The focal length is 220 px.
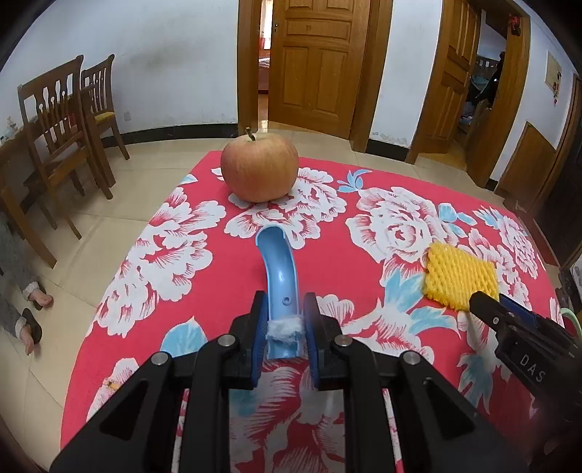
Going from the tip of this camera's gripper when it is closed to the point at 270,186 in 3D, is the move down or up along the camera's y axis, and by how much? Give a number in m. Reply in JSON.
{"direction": "up", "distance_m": 0.081}

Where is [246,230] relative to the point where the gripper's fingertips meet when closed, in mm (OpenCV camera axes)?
(-35, -43, 53)

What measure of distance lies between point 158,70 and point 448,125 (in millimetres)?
2681

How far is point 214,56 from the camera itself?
3.560 ft

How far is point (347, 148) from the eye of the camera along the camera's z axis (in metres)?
1.586

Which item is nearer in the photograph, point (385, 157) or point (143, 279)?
point (143, 279)

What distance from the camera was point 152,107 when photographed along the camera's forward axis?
135.1cm

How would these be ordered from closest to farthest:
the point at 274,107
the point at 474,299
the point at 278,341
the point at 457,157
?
the point at 278,341 → the point at 474,299 → the point at 274,107 → the point at 457,157

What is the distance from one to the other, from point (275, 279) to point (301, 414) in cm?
8.0

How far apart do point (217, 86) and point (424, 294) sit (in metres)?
1.718

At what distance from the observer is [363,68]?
1.198m

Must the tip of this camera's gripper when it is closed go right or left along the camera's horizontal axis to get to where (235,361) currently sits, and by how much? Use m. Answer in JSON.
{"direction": "left", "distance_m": 0.019}

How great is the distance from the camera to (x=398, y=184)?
25.3 cm

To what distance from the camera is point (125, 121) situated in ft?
4.644

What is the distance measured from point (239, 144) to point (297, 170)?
0.188ft

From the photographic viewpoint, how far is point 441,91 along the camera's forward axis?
1.283 metres

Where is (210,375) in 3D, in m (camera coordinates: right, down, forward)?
(-0.024, 0.042, 0.057)

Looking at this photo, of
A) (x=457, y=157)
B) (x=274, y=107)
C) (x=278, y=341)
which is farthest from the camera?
(x=457, y=157)

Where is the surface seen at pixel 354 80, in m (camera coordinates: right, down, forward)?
(0.490, -1.208, 1.309)

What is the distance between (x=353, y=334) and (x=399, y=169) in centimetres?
165.4

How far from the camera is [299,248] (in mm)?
174

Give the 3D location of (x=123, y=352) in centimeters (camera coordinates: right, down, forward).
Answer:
(-10.8, 7.3, 10.2)

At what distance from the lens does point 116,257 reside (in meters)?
0.786

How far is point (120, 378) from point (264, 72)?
284.7 cm

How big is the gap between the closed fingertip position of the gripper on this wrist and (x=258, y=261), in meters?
0.045

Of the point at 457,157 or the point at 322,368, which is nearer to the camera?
the point at 322,368
